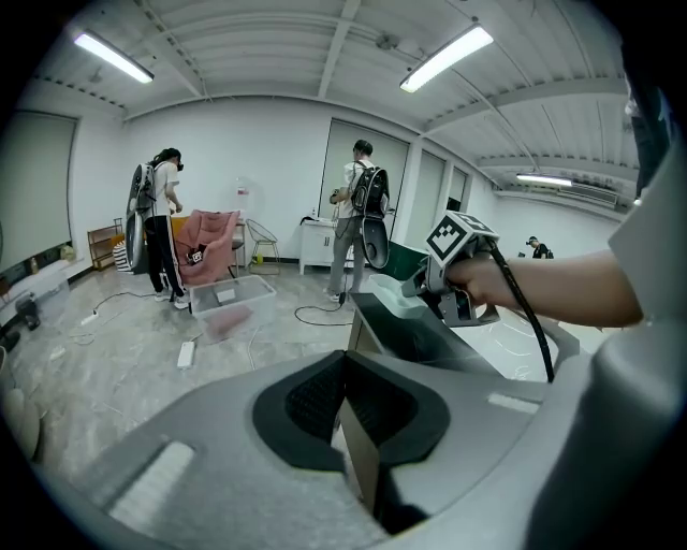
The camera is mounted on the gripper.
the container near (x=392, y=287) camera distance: 32.3 cm
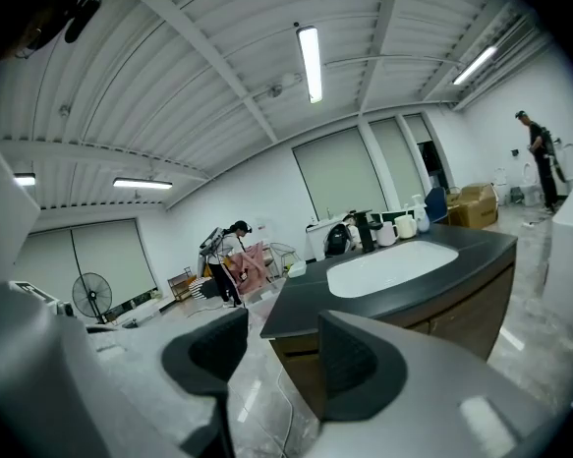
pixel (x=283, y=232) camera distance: 323.2 cm
